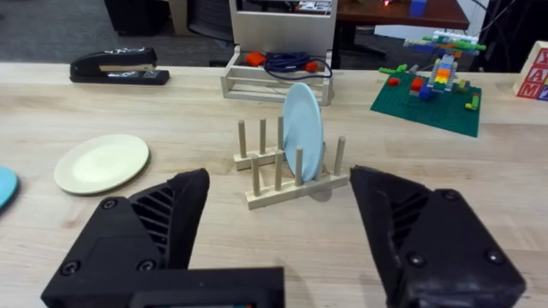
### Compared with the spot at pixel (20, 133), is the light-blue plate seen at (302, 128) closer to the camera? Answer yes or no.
yes

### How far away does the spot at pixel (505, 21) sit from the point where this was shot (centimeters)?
Approximately 160.0 centimeters.

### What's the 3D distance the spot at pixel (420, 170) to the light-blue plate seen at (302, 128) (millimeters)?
Roughly 173 millimeters in a straight line.

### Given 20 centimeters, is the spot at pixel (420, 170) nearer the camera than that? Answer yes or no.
no

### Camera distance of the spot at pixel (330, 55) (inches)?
Around 22.5 inches.

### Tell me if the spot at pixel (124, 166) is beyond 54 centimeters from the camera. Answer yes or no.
no

